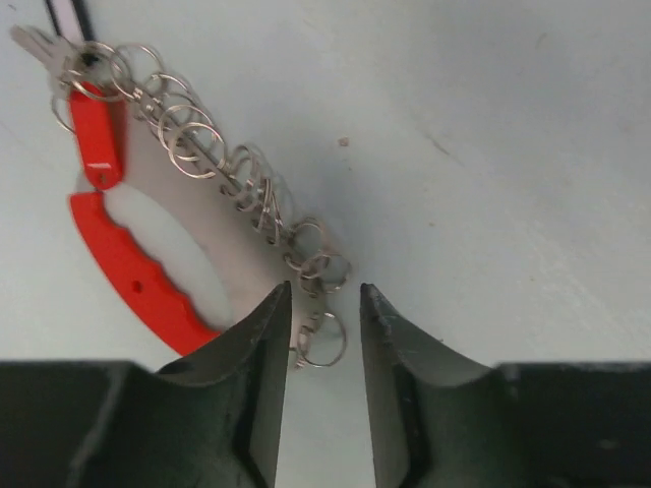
range the point at 44,199 to the red-headed key at 98,137	2.5 inches
the point at 33,17 camera depth	7.6 inches
range to the point at 49,42	7.6 inches
the red-headed key at 98,137 observed depth	7.2 inches
the point at 321,324 z distance from camera	6.9 inches
